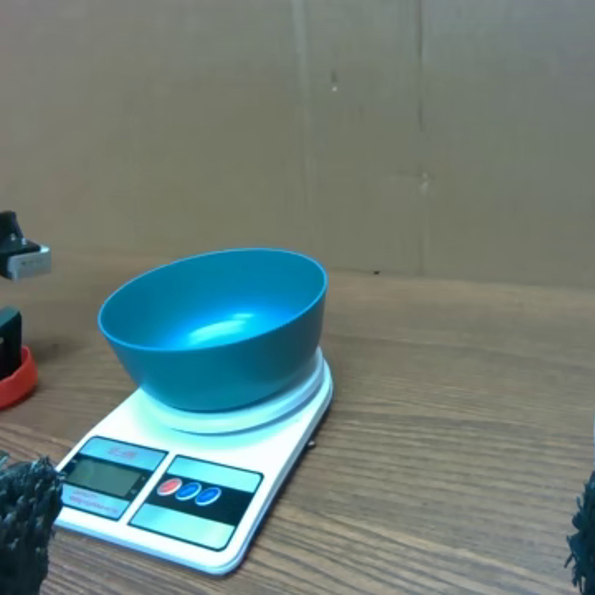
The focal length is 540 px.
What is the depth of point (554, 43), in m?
0.502
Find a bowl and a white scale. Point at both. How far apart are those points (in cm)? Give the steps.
Bowl: at (209, 323), depth ≈ 47.0 cm
White scale: at (176, 473), depth ≈ 34.6 cm
Gap across the image ≈ 9.1 cm
Depth gap = 47.0 − 34.6 = 12.4 cm
Straight-line distance = √(gap across the image² + depth gap²) = √(9.1² + 12.4²) = 15.4 cm
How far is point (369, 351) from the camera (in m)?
0.503
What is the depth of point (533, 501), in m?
0.325
